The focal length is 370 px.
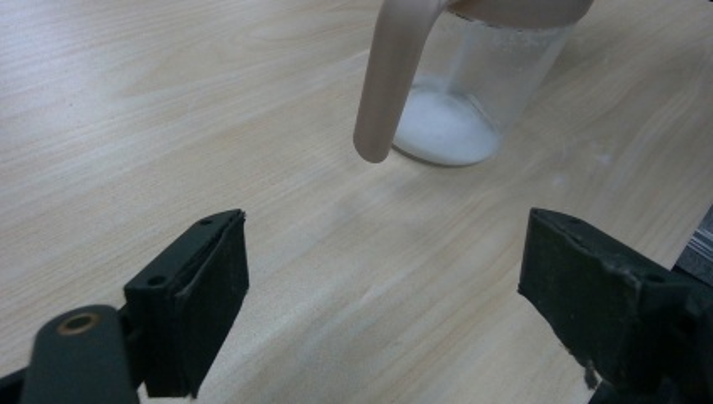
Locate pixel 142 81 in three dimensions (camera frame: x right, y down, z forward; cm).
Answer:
(-11.8, -6.7, 20.0)

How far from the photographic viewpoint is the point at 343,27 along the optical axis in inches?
10.16

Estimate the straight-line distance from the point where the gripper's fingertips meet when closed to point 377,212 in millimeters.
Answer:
54

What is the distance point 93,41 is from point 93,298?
6.64 inches

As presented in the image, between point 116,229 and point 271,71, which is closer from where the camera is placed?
point 116,229

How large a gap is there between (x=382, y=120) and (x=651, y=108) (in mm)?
223

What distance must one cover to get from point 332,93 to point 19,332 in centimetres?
17.2

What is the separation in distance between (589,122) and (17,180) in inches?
11.93

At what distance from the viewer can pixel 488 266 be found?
6.21 inches

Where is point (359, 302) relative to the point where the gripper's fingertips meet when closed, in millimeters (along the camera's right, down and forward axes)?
(-9, 31, 28)

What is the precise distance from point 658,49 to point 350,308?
0.341 metres

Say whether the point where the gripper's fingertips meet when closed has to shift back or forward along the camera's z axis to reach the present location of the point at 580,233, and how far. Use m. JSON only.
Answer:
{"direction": "back", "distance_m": 0.033}

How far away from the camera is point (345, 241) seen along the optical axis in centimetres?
15.6

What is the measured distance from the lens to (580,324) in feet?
0.249

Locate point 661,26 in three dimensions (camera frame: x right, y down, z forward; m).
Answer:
(0.274, -0.158, 0.326)

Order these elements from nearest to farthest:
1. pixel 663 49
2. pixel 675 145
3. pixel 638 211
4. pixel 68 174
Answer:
pixel 68 174 → pixel 638 211 → pixel 675 145 → pixel 663 49

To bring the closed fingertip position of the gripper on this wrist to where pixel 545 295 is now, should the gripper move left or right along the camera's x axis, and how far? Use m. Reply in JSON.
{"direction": "right", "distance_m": 0.036}

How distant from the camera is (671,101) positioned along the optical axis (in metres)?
0.255

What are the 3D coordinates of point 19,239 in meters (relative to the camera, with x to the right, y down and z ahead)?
(-0.129, 0.014, 0.138)

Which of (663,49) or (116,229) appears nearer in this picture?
(116,229)

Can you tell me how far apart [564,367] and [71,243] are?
0.636 feet

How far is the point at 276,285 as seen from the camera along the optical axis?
14.1 centimetres

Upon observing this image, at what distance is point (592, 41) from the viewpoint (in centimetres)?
29.5

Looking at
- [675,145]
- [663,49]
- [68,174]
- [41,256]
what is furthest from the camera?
[663,49]

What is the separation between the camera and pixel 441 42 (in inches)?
5.48

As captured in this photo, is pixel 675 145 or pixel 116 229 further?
pixel 675 145

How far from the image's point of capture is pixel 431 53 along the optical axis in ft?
0.474
